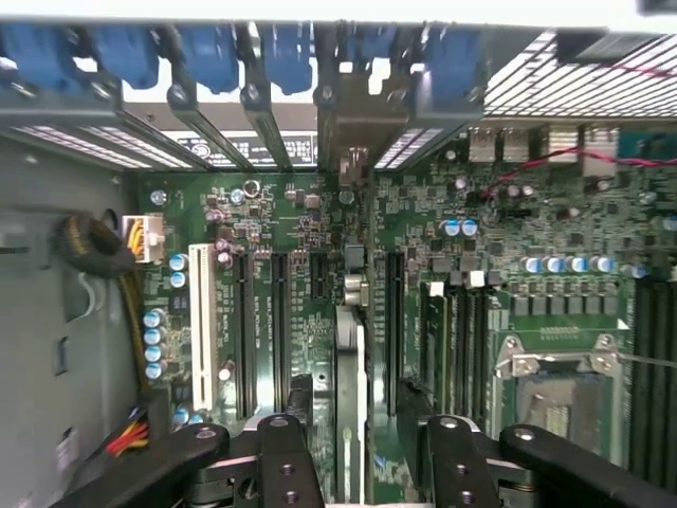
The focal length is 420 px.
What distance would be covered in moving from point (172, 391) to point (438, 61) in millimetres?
204

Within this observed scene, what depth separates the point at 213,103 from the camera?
0.12m

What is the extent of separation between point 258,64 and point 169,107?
2.8 centimetres

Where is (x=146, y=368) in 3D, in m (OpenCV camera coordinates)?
(-0.101, 0.058, 0.218)

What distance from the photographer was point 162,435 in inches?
8.39

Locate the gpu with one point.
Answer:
(350, 372)

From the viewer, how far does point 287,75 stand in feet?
0.35

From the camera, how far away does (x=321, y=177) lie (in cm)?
22.5

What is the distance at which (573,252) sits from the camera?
0.23 meters

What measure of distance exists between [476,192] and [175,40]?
0.554 feet

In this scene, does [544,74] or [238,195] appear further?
[238,195]

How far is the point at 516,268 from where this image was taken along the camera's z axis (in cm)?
23.1

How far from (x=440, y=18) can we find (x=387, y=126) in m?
0.05

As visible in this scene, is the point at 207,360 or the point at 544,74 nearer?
the point at 544,74

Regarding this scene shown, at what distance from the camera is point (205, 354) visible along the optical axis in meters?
0.22

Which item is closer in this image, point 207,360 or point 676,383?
point 207,360

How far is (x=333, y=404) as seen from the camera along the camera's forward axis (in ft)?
0.75

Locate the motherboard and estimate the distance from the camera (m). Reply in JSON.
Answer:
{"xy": [307, 265], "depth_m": 0.227}

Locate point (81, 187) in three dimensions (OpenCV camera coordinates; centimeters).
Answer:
(-11.1, -3.1, 17.9)
